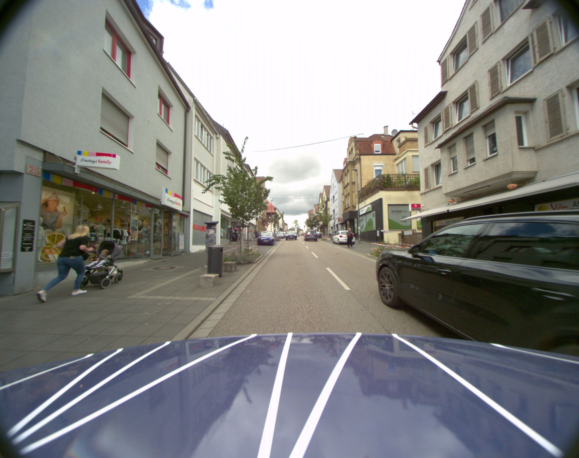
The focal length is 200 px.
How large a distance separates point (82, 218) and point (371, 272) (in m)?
11.2

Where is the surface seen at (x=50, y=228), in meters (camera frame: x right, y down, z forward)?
(-7.50, -0.09, 6.36)

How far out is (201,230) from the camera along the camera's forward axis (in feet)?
49.5

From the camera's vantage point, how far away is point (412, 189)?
810 inches

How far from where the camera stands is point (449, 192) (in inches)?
415

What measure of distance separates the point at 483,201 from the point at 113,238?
15.3m

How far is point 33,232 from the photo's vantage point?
4928mm

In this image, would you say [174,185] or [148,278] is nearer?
[148,278]

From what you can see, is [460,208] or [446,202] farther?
[446,202]

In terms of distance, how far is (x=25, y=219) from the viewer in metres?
4.75

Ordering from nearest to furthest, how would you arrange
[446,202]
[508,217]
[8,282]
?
[8,282], [508,217], [446,202]

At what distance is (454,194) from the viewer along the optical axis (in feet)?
33.9

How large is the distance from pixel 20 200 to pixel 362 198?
2605cm

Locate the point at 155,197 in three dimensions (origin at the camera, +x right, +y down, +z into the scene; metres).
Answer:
(-6.69, -1.69, 10.08)

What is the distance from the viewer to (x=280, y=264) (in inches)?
391

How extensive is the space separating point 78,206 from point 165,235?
16.4 feet

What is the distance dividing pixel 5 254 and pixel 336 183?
40902 millimetres

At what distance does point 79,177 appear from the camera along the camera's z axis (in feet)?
18.3

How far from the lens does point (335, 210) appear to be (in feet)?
147

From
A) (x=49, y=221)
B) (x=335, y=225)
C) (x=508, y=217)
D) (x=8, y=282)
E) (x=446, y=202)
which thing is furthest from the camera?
(x=335, y=225)

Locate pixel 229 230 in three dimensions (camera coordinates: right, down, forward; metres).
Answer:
(-6.48, -0.05, 21.45)

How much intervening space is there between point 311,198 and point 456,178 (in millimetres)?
35606

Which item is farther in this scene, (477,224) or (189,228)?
(189,228)
